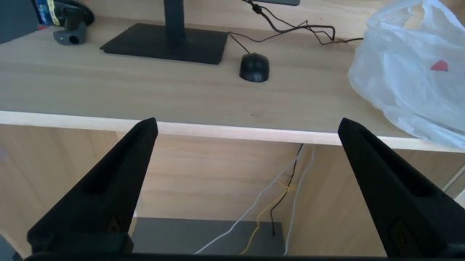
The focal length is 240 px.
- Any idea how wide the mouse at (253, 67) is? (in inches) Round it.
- 2 in
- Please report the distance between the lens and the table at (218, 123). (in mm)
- 270 mm
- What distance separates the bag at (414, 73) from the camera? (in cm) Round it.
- 29 cm
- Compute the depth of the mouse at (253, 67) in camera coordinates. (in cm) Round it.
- 39 cm
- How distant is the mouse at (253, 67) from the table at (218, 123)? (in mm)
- 163 mm
